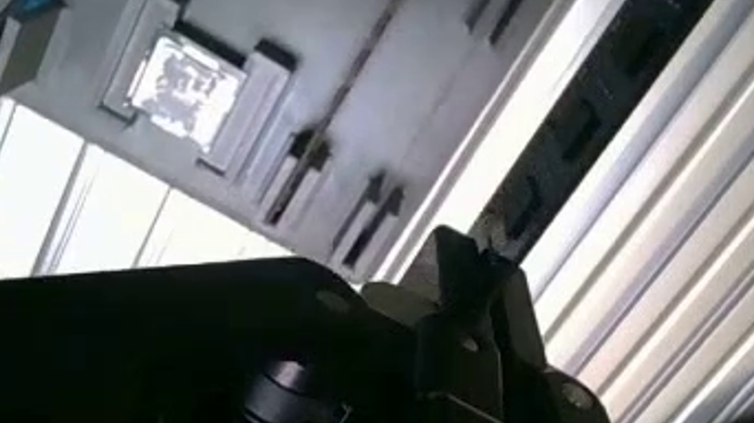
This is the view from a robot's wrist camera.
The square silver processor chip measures 3.5 centimetres across.
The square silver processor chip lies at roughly 33.7 centimetres from the camera.
